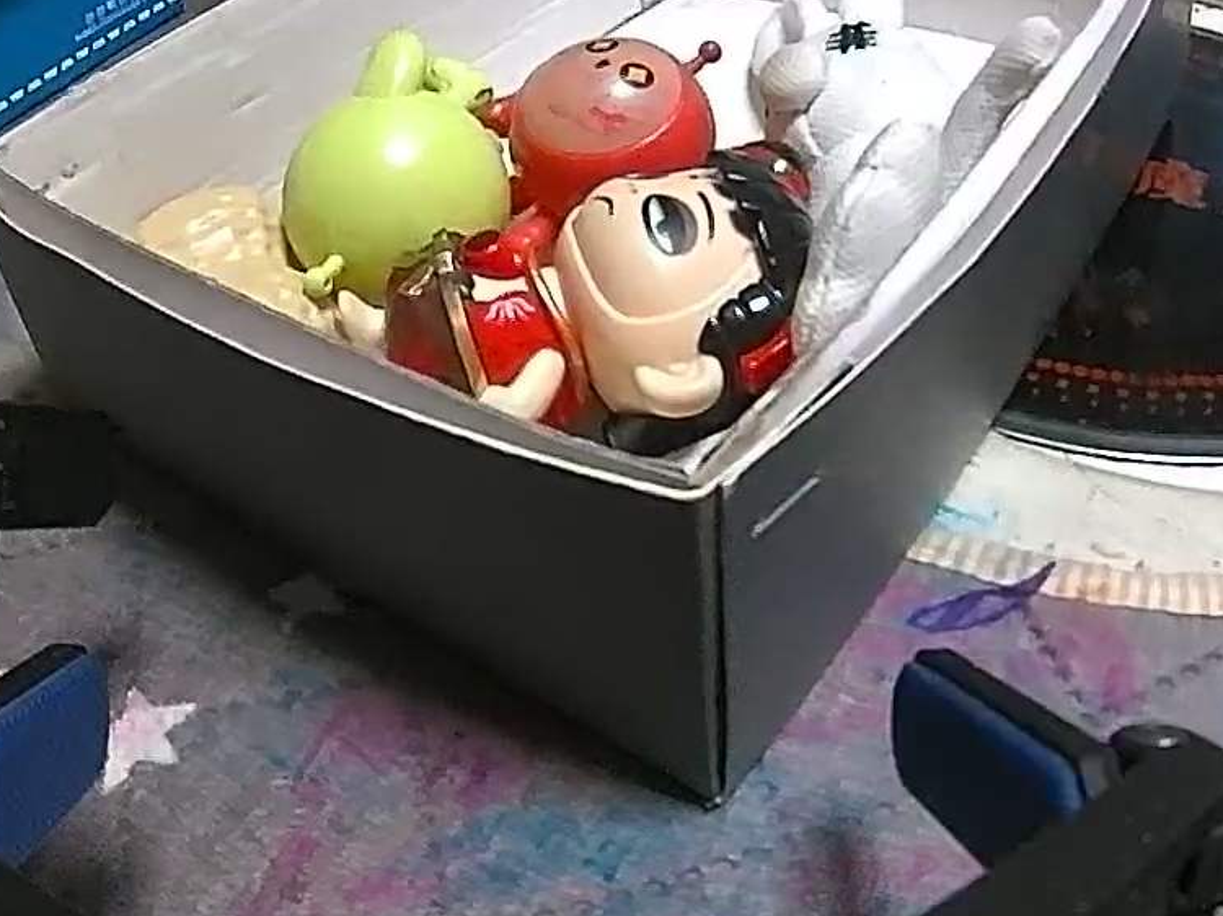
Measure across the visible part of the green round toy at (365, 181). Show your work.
True size: about 4.8 cm
Endpoints: (286, 234), (473, 110)
Size in pixels = sqrt((473 - 286)^2 + (234 - 110)^2) = 224 px
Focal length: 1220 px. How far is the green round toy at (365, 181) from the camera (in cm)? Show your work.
Depth = focal length * true size / size in pixels = 1220 * 4.8 / 224 = 26.1 cm
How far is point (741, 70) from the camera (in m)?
0.37
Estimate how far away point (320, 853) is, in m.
0.19
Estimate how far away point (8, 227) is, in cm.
22.6
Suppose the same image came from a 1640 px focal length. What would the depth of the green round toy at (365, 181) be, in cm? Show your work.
Depth = focal length * true size / size in pixels = 1640 * 4.8 / 224 = 35.1 cm
